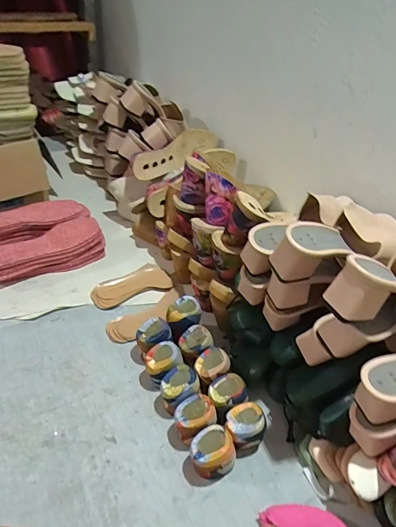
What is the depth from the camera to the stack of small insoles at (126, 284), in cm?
79.7
